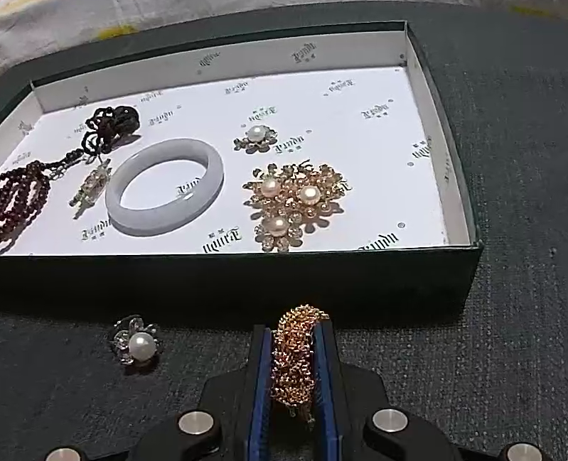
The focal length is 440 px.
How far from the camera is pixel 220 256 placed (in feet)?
0.49

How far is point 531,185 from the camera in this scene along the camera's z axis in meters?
0.20

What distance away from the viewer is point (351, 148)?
235 mm

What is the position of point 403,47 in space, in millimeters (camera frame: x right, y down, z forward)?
(85, -131, 284)

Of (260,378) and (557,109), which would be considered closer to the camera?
(260,378)

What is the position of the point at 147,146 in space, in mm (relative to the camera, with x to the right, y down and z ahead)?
(-83, -51, 253)

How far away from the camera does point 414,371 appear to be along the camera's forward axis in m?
0.14

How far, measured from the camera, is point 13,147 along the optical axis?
31.5 centimetres

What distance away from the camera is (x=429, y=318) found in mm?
158

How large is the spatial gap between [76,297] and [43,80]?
0.26 metres

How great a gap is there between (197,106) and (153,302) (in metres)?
0.17

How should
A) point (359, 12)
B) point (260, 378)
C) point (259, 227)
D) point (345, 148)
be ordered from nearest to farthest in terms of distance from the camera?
point (260, 378) < point (259, 227) < point (345, 148) < point (359, 12)

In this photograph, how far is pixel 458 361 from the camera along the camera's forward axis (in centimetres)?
14.3

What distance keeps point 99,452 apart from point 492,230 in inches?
7.43

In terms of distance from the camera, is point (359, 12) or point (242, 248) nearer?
point (242, 248)

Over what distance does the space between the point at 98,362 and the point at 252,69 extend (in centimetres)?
23.3

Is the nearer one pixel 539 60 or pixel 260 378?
pixel 260 378

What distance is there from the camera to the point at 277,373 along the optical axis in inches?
4.72

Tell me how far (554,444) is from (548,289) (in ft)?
0.22

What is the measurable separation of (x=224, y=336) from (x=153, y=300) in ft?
0.11

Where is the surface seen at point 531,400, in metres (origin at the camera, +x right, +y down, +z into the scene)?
(0.086, 0.059, 0.126)

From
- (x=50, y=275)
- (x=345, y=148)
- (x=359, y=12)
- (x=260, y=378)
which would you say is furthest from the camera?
(x=359, y=12)

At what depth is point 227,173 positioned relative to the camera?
0.24 metres
